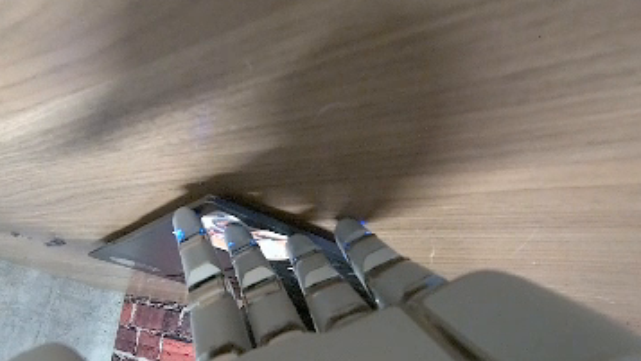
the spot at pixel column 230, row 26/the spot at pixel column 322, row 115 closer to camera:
the spot at pixel column 230, row 26
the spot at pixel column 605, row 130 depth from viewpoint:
10 cm
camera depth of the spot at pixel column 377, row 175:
13 cm
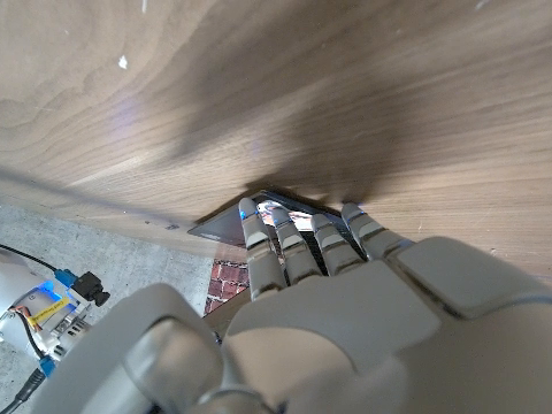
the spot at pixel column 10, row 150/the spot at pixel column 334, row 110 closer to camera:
the spot at pixel column 334, row 110
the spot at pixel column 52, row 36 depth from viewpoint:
8 cm
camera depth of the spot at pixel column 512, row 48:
6 cm
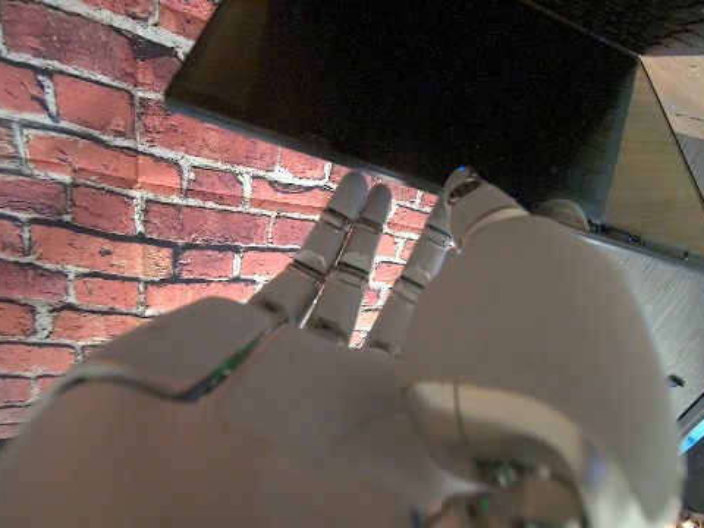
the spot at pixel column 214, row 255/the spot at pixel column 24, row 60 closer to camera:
the spot at pixel column 24, row 60
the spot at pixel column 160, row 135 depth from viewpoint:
54 cm
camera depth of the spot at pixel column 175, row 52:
50 cm
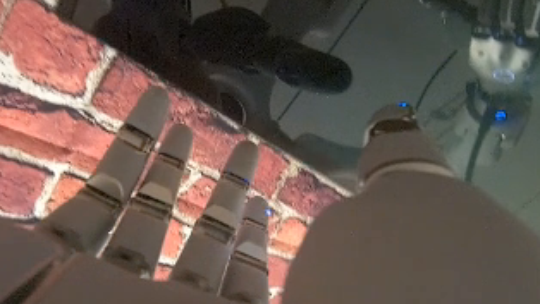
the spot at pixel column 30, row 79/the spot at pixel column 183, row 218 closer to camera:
the spot at pixel column 30, row 79
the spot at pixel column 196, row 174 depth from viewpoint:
48 cm
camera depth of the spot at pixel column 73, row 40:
34 cm
